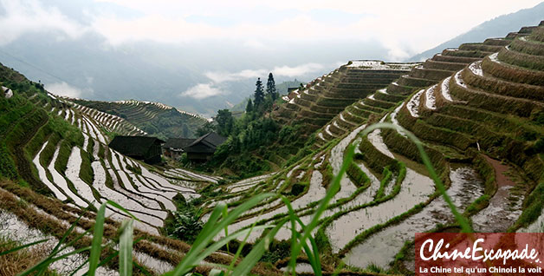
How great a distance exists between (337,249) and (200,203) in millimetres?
16924

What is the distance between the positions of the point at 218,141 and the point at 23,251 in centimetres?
4692

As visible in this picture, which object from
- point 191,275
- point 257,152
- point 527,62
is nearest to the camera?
point 191,275

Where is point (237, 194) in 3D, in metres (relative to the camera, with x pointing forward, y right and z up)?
(22.34, -2.45, -4.06)

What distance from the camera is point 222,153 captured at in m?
45.6

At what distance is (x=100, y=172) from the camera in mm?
24965

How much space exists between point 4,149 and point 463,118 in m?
26.3

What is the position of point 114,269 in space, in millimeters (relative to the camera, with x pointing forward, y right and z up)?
(5075, -2557, -2134)

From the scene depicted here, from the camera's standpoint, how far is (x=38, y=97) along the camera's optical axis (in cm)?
4448

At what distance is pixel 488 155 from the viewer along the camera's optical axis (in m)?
14.8

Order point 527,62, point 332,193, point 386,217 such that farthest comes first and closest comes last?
1. point 527,62
2. point 386,217
3. point 332,193

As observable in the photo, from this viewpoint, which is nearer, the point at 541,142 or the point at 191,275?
the point at 191,275

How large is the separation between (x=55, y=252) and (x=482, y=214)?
11717 mm

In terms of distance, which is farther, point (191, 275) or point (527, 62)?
point (527, 62)

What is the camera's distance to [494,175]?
12888 mm

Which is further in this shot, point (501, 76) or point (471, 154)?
point (501, 76)

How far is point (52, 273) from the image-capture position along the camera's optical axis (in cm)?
352

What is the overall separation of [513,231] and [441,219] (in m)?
2.47

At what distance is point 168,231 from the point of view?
634 inches

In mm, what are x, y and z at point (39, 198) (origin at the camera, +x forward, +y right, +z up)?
(8467, -6308, -1633)

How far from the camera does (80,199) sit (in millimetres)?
17089

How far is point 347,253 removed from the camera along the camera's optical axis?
8980 mm

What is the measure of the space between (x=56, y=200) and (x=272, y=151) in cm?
3248
